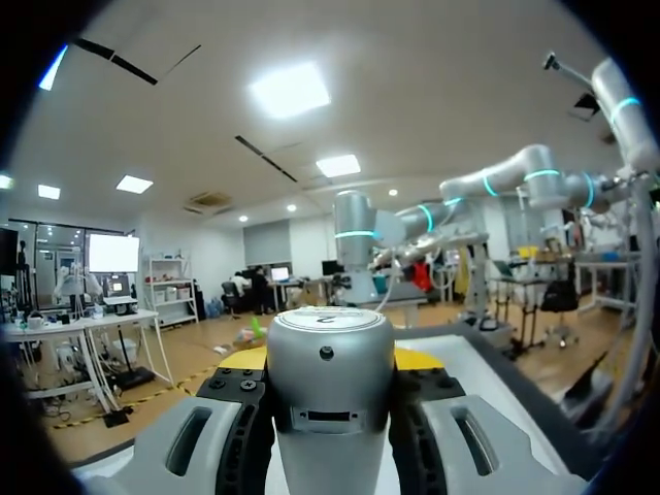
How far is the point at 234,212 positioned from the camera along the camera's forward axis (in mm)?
4661

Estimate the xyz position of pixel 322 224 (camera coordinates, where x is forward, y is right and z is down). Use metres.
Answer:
(5.301, -0.309, -0.745)

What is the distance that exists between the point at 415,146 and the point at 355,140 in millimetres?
927

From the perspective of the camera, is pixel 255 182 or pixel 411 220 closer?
pixel 411 220

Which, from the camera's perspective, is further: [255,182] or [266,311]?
[266,311]

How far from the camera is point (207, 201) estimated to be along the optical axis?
3.854m

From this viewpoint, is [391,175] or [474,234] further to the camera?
[391,175]

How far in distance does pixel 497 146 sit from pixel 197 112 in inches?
161.46

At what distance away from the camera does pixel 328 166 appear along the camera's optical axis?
3272 mm

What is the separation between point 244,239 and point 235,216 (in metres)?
0.923

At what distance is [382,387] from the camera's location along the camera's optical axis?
7.0cm

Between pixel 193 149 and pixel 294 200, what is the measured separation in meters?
2.585

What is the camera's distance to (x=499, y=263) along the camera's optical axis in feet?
6.450

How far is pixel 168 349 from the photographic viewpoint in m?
2.264

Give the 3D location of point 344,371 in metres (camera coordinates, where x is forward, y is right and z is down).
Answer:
(0.065, 0.003, 0.039)

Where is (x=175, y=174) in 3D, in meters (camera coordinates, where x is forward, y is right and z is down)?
(2.542, -2.447, -1.232)

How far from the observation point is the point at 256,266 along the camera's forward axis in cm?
546.6

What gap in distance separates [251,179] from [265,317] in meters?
2.889

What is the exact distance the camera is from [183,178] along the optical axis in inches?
107.35

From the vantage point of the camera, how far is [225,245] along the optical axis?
527.3 cm

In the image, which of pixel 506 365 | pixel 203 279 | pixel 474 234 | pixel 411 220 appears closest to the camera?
pixel 506 365

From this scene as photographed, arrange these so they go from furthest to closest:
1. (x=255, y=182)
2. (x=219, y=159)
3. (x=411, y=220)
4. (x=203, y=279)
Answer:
(x=203, y=279)
(x=255, y=182)
(x=219, y=159)
(x=411, y=220)

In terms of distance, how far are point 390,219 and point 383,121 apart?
221.6cm
